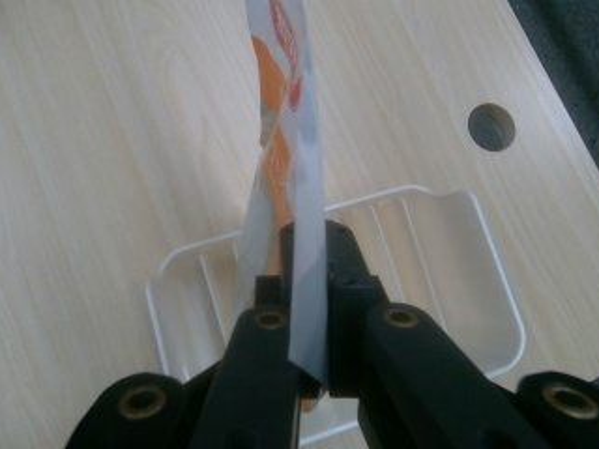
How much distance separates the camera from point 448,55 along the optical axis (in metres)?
0.409

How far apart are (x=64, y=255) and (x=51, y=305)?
0.137 ft

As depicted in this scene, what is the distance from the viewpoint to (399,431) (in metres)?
0.061

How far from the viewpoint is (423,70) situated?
1.319ft

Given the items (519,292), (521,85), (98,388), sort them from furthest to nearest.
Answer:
1. (521,85)
2. (519,292)
3. (98,388)

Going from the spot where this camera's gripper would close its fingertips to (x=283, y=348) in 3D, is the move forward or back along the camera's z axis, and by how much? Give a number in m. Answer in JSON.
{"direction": "back", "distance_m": 0.045}

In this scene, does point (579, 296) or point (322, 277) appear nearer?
point (322, 277)

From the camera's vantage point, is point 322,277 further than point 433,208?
No

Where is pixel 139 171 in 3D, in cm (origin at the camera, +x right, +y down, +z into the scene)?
(-13.9, -4.6, 34.4)

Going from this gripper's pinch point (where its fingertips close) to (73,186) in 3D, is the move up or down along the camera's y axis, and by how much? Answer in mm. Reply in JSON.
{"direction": "up", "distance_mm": 41}

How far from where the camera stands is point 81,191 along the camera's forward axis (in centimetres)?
33.3

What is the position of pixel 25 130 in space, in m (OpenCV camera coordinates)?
(-0.236, -0.081, 0.332)

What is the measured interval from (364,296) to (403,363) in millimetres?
20

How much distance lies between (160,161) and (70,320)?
0.495ft

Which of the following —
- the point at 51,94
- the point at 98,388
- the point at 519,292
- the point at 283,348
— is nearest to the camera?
the point at 283,348

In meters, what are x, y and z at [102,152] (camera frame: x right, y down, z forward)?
(-0.171, -0.062, 0.341)

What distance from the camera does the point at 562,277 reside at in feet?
1.290

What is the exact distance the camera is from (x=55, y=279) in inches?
12.58

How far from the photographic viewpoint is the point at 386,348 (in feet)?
0.216

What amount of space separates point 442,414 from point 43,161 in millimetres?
373

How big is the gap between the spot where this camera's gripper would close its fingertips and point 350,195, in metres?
0.265

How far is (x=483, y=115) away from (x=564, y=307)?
0.195 m

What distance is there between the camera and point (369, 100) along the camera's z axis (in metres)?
0.388

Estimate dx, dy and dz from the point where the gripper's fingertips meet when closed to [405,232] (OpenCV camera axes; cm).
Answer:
(7.8, -0.2, 20.2)

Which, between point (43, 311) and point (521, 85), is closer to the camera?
point (43, 311)

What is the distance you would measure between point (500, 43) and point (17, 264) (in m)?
0.494

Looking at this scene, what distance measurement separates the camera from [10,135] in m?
0.330
